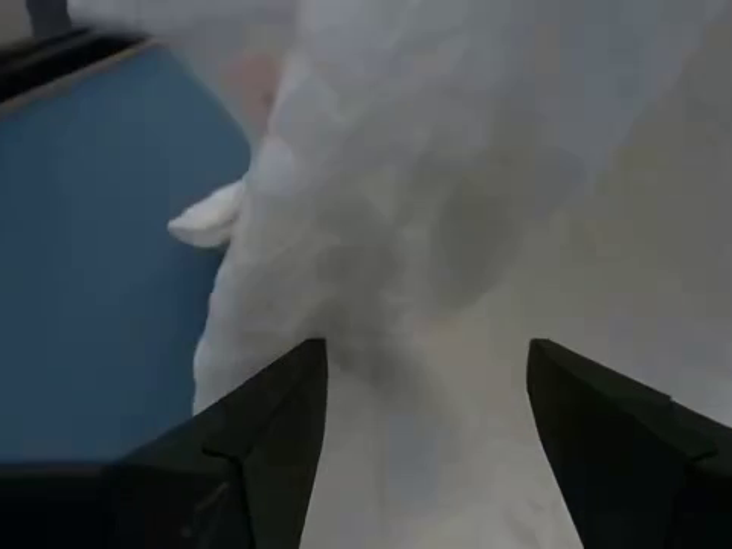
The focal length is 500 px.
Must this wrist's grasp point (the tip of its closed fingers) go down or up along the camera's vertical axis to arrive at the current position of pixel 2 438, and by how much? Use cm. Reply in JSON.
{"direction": "down", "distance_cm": 5.4}

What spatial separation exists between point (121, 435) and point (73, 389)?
0.110 feet

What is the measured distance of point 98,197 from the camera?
0.314 m

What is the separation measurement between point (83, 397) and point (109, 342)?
31 millimetres

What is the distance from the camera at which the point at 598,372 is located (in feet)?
0.283

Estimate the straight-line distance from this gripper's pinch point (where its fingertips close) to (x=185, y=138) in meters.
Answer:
0.313

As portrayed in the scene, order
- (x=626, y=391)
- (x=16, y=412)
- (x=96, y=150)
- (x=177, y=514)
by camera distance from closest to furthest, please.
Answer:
(x=177, y=514)
(x=626, y=391)
(x=16, y=412)
(x=96, y=150)

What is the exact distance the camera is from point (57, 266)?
0.924ft

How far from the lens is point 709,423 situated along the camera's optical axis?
6.7 cm

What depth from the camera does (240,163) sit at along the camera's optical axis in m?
0.359

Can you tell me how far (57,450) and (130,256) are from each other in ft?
0.368

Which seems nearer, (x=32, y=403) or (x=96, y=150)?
(x=32, y=403)

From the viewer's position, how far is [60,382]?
0.248m

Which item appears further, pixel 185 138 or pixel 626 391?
pixel 185 138

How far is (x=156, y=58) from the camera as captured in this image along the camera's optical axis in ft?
1.295

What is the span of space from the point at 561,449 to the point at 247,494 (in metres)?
0.057

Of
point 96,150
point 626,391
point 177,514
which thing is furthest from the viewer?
point 96,150

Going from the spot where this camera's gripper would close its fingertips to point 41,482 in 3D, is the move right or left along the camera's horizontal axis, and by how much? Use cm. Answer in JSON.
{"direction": "left", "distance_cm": 3.9}

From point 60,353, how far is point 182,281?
0.234 feet

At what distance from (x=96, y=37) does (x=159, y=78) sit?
0.051 metres

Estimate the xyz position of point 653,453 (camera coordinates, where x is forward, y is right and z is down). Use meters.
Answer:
(0.063, 0.038, 0.024)

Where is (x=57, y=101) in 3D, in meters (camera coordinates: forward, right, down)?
(0.344, -0.209, -0.117)

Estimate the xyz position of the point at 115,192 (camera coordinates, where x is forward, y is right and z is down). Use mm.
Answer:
(319, -158, -51)

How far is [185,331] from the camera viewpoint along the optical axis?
0.279 meters

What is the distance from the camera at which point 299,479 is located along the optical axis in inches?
3.35

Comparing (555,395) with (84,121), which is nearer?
(555,395)

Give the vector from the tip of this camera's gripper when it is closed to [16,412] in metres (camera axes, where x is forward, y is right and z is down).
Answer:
(0.127, -0.178, 0.044)
